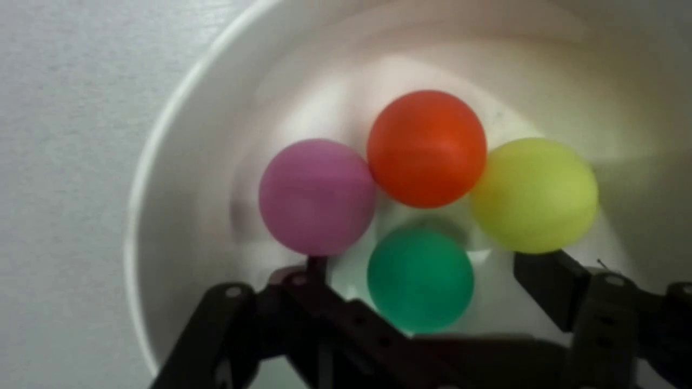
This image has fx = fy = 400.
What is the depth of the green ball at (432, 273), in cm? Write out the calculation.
Actual span ≈ 3.9 cm
Edges: (368, 289), (471, 264)
Span in the image = √((471 - 368)² + (289 - 264)²) = 106 px
Depth = focal length · actual span / span in the image = 400 · 3.9 / 106 = 14.7 cm
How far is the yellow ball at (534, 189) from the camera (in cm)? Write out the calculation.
Actual span ≈ 3.9 cm
Edges: (534, 138), (534, 253)
Span in the image = 253 - 138 = 115 px
Depth = focal length · actual span / span in the image = 400 · 3.9 / 115 = 13.6 cm
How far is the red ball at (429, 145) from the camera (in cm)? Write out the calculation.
Actual span ≈ 3.8 cm
Edges: (384, 191), (469, 106)
Span in the image = √((469 - 384)² + (191 - 106)²) = 120 px
Depth = focal length · actual span / span in the image = 400 · 3.8 / 120 = 12.7 cm
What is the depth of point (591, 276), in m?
0.121
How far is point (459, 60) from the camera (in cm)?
13.9
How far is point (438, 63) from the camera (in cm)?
14.1
